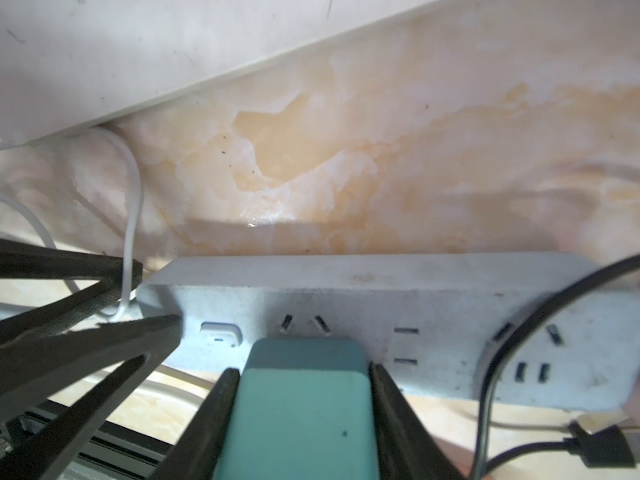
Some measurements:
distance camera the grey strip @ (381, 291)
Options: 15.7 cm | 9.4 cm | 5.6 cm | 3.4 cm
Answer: 9.4 cm
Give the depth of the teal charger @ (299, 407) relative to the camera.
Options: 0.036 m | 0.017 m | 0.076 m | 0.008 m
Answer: 0.076 m
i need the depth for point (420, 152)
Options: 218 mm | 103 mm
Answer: 103 mm
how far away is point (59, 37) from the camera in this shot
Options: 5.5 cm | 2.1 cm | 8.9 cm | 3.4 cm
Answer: 8.9 cm
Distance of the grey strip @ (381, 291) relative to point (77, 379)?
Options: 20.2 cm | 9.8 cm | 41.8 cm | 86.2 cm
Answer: 9.8 cm
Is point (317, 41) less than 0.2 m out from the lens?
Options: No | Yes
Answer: Yes
